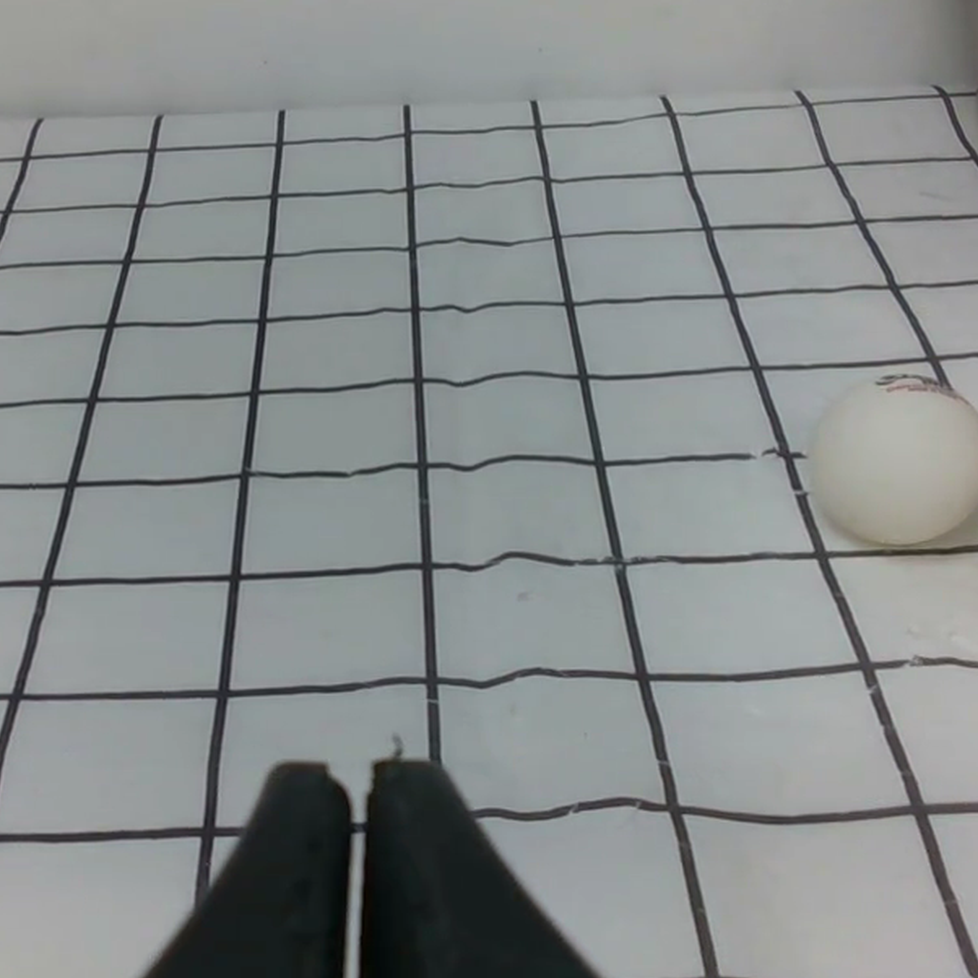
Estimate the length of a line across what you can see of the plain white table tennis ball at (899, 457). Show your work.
Physical size ≈ 3.9 cm
Edges: (899, 376), (899, 545)
Size in the image = 545 − 376 = 169 px
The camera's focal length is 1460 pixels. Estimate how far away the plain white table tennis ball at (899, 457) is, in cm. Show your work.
Distance = focal length × physical size ÷ size in the image = 1460 × 3.9 ÷ 169 = 33.7 cm
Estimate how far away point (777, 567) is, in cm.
34.8
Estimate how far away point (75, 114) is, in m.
0.564
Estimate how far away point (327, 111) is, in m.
0.554
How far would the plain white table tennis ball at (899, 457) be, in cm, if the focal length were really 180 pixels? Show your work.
Distance = focal length × physical size ÷ size in the image = 180 × 3.9 ÷ 169 = 4.2 cm
